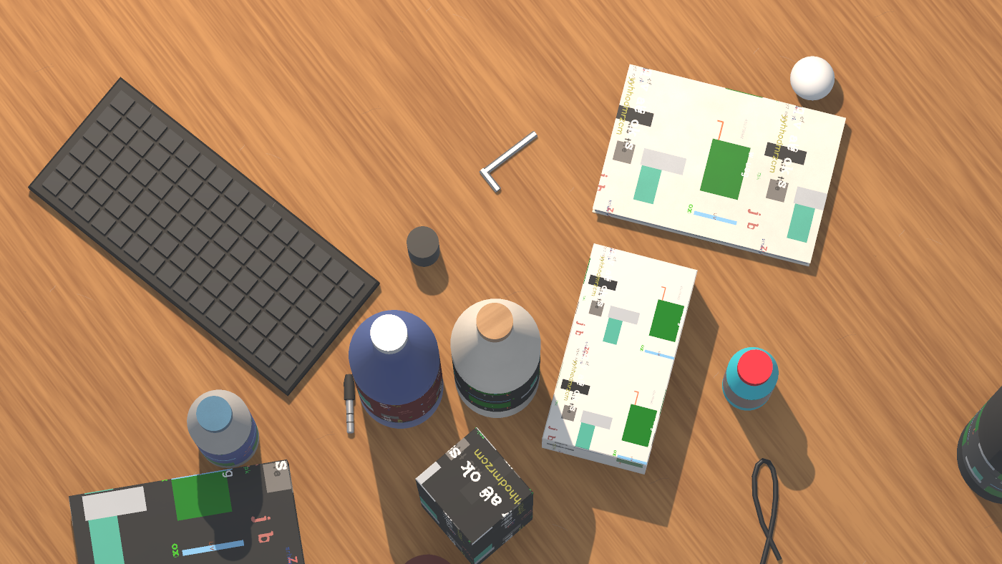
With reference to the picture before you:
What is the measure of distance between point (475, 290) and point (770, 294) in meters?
0.264

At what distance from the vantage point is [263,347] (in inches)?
126.37

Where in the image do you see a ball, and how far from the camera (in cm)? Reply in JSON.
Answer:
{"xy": [812, 78], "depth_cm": 322.7}

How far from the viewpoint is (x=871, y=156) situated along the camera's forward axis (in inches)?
128.12

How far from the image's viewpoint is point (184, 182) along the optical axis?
10.617 ft

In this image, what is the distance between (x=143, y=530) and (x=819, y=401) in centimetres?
60.9

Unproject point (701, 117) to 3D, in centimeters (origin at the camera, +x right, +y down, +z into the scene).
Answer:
(18.0, -14.8, 324.5)

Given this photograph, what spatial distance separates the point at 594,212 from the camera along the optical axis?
324.7 centimetres

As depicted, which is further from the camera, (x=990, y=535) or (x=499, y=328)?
(x=990, y=535)

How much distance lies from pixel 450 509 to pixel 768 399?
361 mm

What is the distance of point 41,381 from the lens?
3223mm

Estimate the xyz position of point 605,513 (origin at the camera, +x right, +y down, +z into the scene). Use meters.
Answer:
(0.092, 0.205, 3.200)

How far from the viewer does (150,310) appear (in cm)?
323.3

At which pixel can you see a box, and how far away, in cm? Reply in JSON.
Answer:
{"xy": [618, 358], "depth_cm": 315.7}

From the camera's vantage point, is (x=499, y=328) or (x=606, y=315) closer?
(x=499, y=328)

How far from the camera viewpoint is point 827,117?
3.244 metres

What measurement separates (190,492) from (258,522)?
0.066 metres

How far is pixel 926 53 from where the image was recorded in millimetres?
3270
